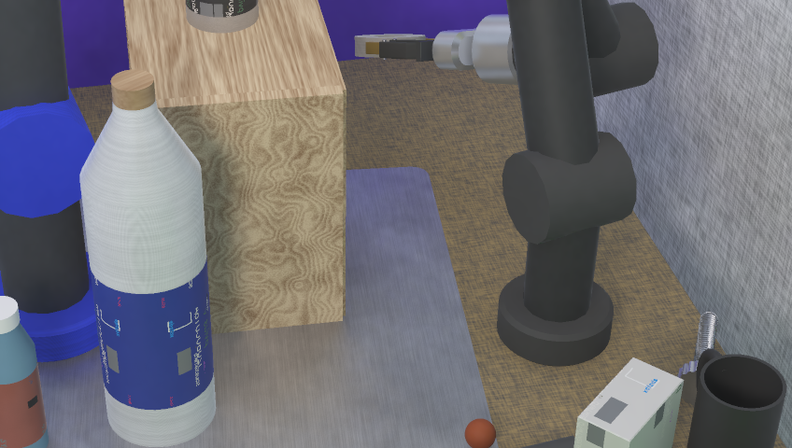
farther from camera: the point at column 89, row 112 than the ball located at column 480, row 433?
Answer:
yes
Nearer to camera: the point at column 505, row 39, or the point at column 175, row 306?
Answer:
the point at column 175, row 306
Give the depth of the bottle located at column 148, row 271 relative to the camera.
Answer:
1.11 metres
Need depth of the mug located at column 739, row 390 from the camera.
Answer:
1.21 metres
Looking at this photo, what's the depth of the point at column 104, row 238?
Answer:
1.10 metres
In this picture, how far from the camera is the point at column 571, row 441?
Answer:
1.19 metres
